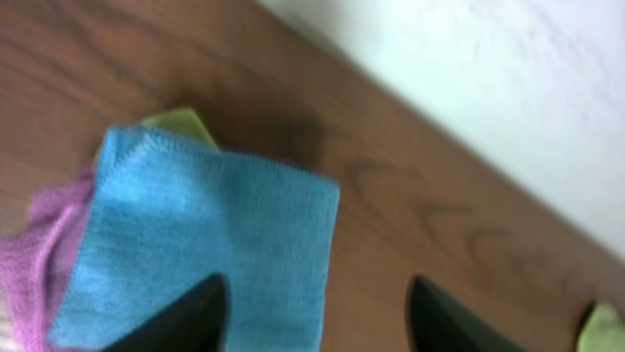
deeper of point (x=104, y=72) and point (x=444, y=66): Point (x=444, y=66)
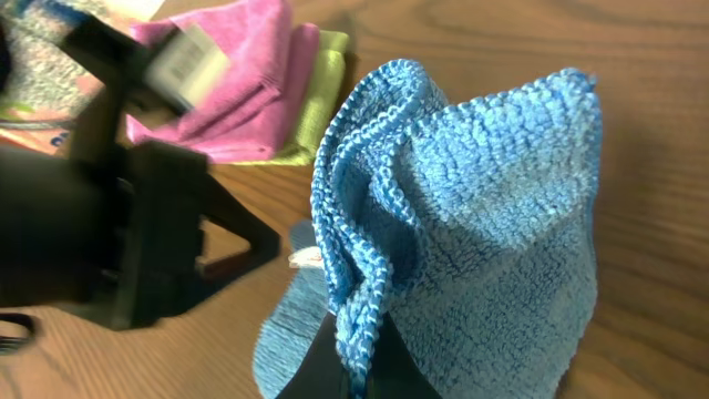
deeper of point (x=698, y=215) and point (x=37, y=64): Point (x=37, y=64)
